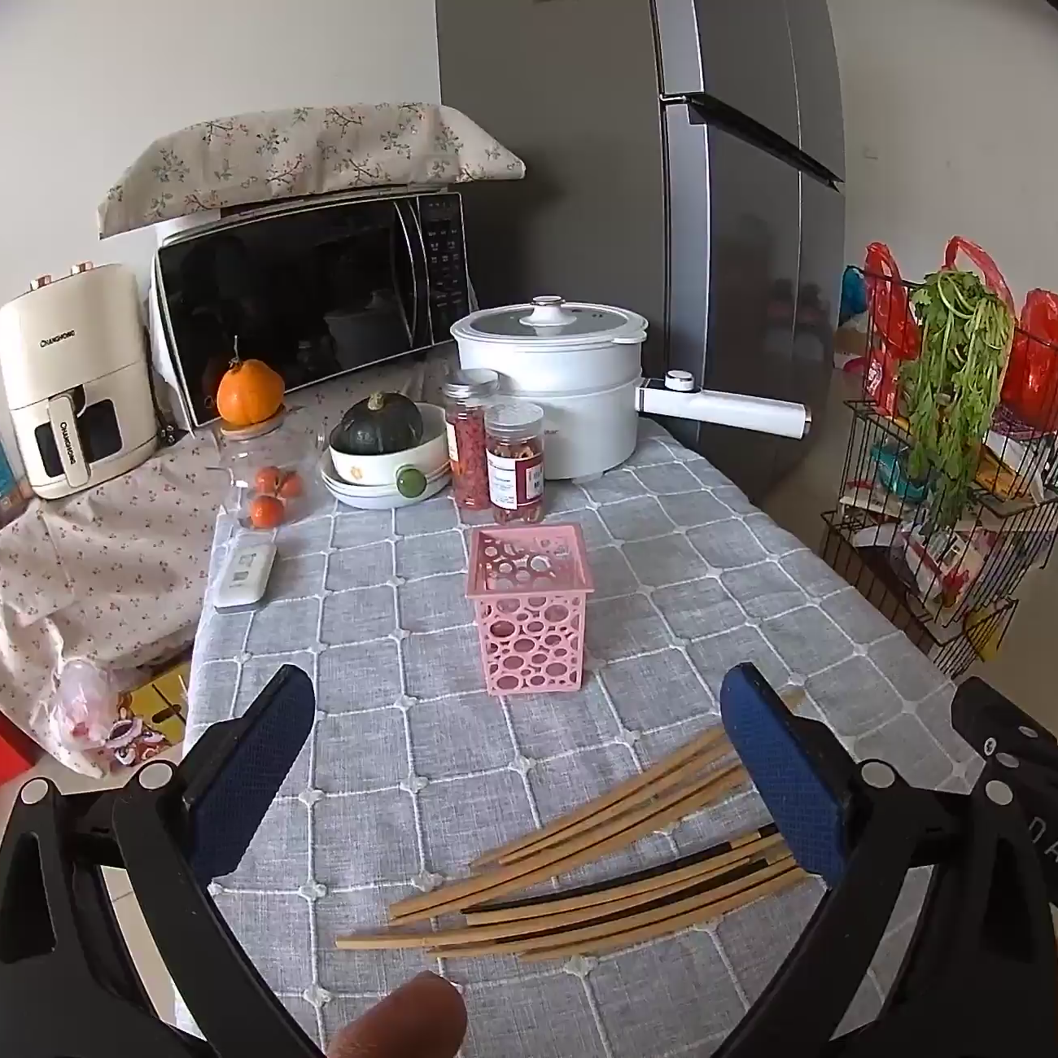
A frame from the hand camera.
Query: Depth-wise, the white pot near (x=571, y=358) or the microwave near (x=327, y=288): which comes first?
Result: the white pot
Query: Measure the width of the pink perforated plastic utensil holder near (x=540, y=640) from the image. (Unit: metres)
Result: roughly 0.066 m
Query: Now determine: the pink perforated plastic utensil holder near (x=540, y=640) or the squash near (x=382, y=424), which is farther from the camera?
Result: the squash
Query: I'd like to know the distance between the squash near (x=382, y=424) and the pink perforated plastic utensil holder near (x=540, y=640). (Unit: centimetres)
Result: roughly 32.9 cm
